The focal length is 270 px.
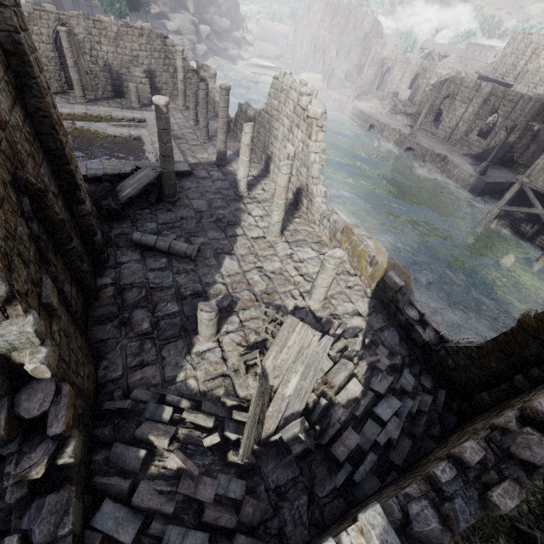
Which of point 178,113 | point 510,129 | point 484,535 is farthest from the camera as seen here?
point 510,129

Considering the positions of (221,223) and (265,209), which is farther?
(265,209)

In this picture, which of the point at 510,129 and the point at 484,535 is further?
the point at 510,129

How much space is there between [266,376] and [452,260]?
1799cm

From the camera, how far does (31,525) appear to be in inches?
138

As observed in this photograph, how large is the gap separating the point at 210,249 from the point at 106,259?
349 cm

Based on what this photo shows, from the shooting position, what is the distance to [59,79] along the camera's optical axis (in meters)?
19.9

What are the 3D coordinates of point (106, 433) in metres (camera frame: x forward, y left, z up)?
(5.35, 3.25, -3.19)

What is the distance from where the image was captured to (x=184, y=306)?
27.7 feet

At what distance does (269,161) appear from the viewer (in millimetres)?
15820

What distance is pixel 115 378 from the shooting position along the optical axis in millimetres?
6570

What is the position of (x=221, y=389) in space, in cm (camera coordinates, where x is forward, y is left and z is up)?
(686, 128, -297)

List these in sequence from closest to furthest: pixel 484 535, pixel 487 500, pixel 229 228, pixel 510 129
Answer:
1. pixel 487 500
2. pixel 484 535
3. pixel 229 228
4. pixel 510 129

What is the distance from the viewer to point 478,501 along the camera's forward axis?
13.3 ft

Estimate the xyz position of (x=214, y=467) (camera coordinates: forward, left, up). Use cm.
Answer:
(534, 113, -383)

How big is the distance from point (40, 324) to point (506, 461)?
23.7ft

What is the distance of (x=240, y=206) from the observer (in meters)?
13.1

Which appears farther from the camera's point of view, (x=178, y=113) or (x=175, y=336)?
(x=178, y=113)

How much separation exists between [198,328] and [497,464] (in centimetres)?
666

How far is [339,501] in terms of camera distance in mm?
5727

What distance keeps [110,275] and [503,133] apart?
1544 inches

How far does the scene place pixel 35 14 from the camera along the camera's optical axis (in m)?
17.5

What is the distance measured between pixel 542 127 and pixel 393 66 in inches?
1642
